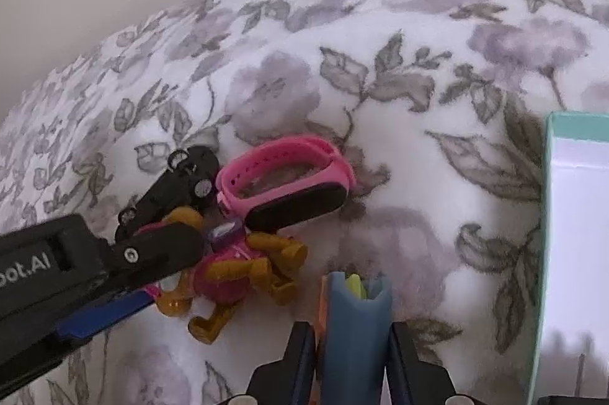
Side to side, the width of the pink wristband watch at 315,194 is about 6.1cm.
In camera coordinates, the pink wristband watch at 315,194 has a depth of 15.9cm.
